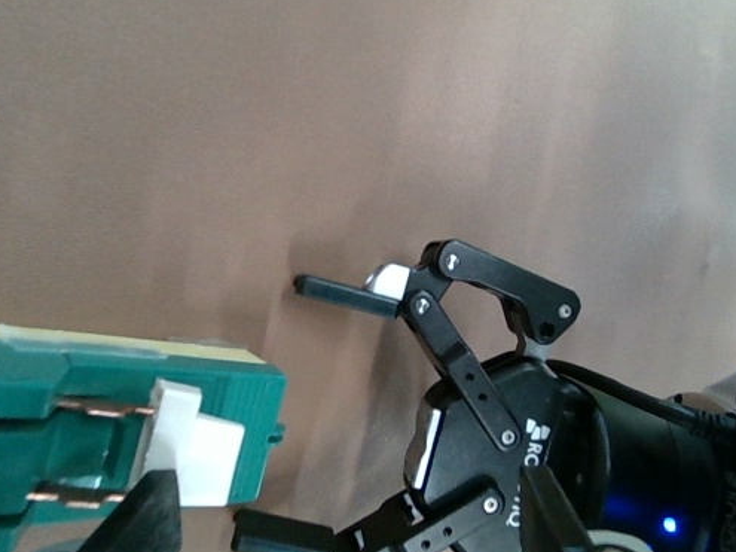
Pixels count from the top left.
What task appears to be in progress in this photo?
Robotic grippers appear to be positioned to handle or work on the green object with the white part, although the exact task is not clear.
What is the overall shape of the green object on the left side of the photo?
The green object has a blocky, roughly rectangular shape.
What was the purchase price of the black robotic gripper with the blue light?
The purchase price of the gripper cannot be determined from the photo.
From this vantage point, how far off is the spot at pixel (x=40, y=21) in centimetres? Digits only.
15.6
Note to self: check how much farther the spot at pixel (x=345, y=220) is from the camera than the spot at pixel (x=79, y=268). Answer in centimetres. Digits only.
5.8
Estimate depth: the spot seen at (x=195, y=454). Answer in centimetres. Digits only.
16.4
